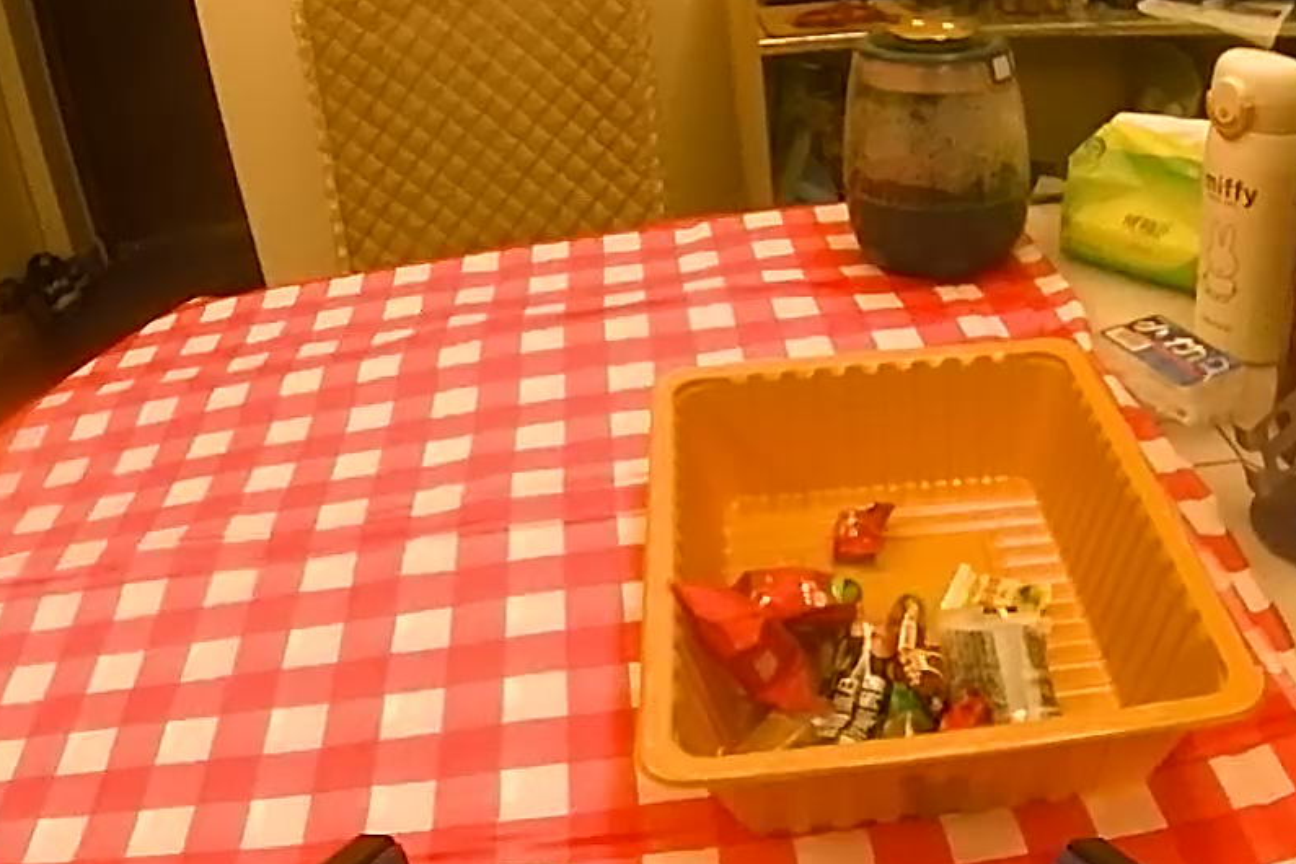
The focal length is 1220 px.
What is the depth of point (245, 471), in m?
0.70
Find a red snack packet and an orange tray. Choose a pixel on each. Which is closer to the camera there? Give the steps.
Red snack packet: pixel (755, 646), depth ≈ 44.4 cm
Orange tray: pixel (1000, 455), depth ≈ 60.9 cm
Depths: 44.4 < 60.9
Answer: red snack packet
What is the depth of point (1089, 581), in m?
0.53
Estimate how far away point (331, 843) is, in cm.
46.0
